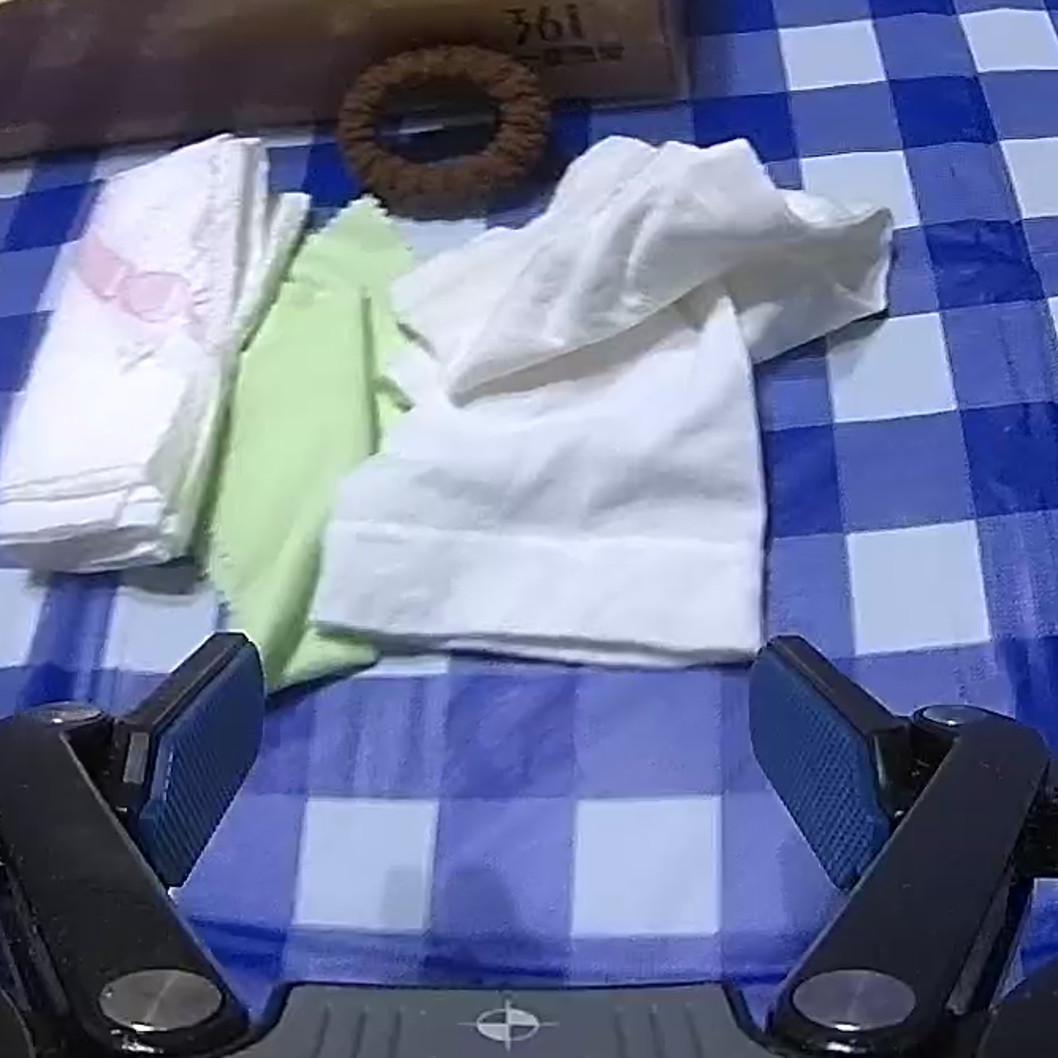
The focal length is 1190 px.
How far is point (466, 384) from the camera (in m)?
0.257
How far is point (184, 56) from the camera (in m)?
0.328
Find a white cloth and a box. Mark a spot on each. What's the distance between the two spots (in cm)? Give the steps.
White cloth: at (566, 498), depth: about 24.4 cm
Box: at (249, 40), depth: about 32.0 cm
Offset in the image plane: about 14.7 cm
Depth offset = 32.0 - 24.4 = 7.6 cm
Distance = sqrt(offset in the image plane^2 + depth offset^2) = sqrt(14.7^2 + 7.6^2) = 16.5 cm
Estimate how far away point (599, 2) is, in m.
0.297
